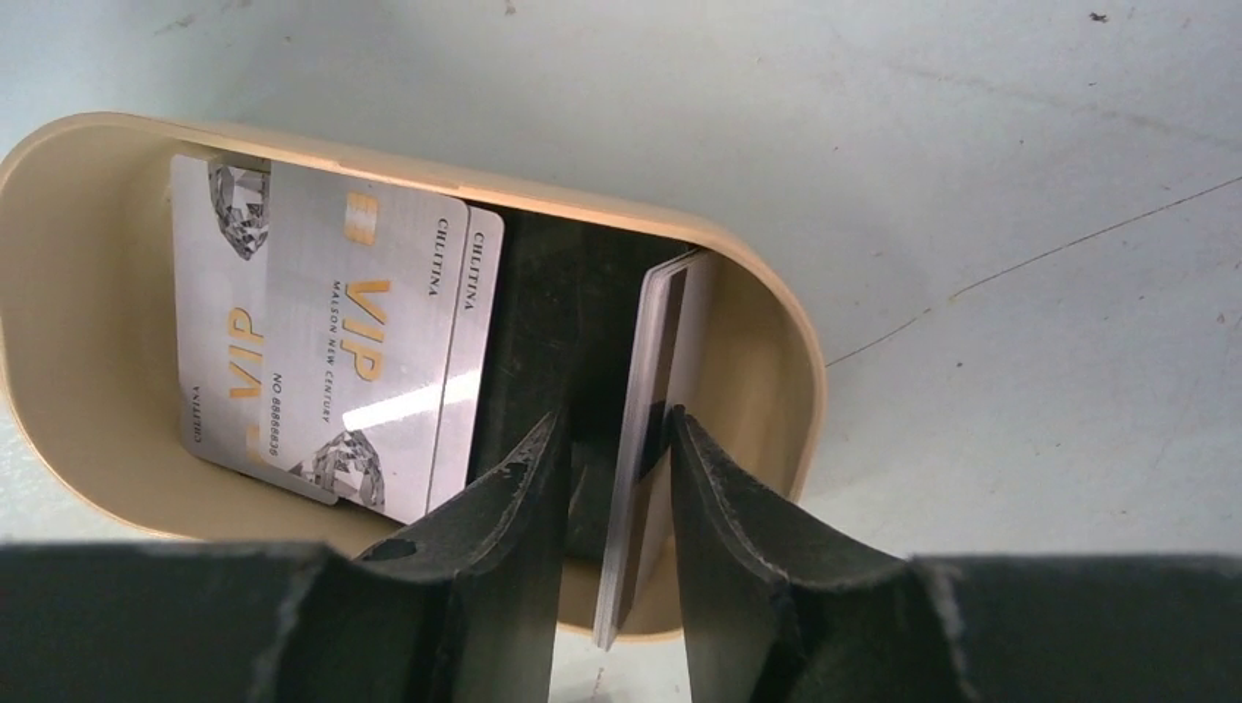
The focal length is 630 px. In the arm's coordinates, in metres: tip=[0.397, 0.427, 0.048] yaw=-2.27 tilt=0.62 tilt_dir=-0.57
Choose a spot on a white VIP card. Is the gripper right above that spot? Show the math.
White VIP card: pixel (363, 252)
Going straight down, the gripper lands at: (619, 423)
Offset right in the image ~ -0.057 m
Offset up in the image ~ 0.040 m
Image right, in the arm's axes = (cos(yaw), sin(yaw)) = (cos(-2.27), sin(-2.27)) = (-0.644, -0.765)
Image up, in the arm's axes = (-sin(yaw), cos(yaw)) = (0.765, -0.644)
Move = offset right * image right + offset up * image up = -0.057 * (-0.644, -0.765) + 0.040 * (0.765, -0.644) = (0.067, 0.018) m
New position = tip + move = (0.397, 0.427) + (0.067, 0.018) = (0.464, 0.445) m
Length of the move = sqrt(0.067**2 + 0.018**2) = 0.069 m
Lined up (within 0.02 m)? 0.069 >= 0.02, so no
